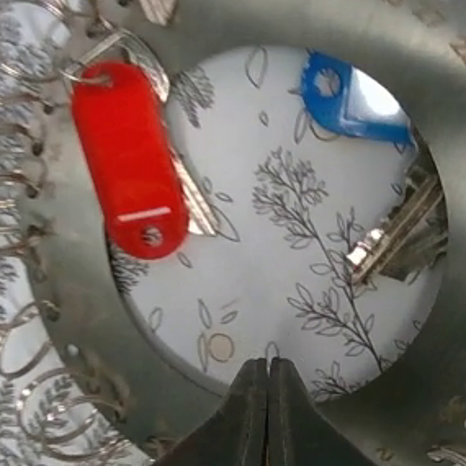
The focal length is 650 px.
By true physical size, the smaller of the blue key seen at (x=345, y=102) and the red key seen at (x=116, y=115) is the blue key.
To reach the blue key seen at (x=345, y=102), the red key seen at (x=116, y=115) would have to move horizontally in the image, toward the right.
